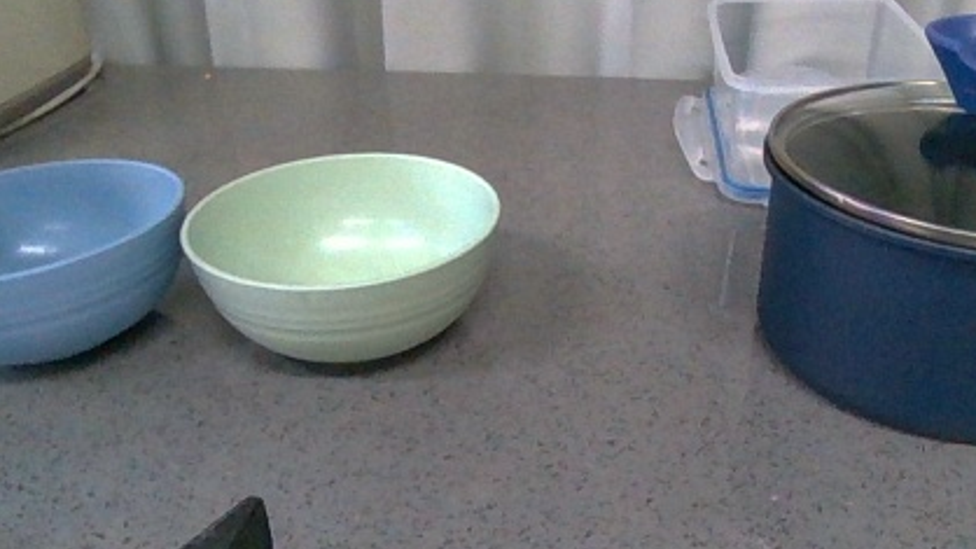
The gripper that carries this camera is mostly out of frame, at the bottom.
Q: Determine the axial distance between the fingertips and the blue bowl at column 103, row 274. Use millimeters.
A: It's 246 millimeters.
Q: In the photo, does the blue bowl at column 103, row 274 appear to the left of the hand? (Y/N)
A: Y.
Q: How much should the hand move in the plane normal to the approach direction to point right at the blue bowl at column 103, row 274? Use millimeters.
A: The gripper should go 187 millimeters left and 98 millimeters down.
